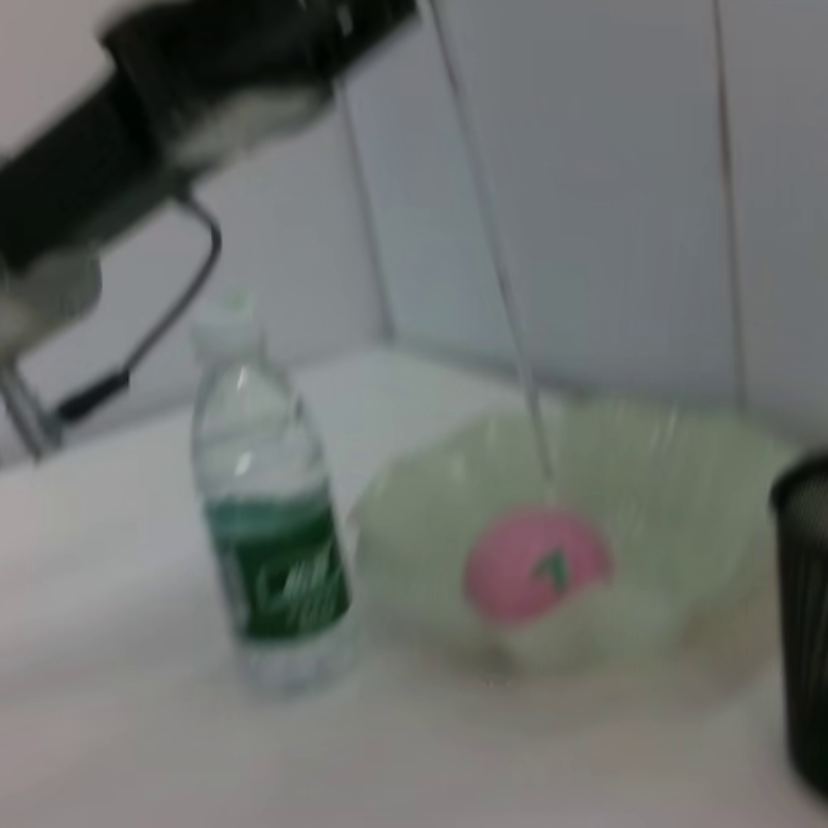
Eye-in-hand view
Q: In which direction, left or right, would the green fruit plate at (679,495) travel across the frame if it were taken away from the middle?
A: Right
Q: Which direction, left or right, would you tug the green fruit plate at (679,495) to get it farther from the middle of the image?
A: Right
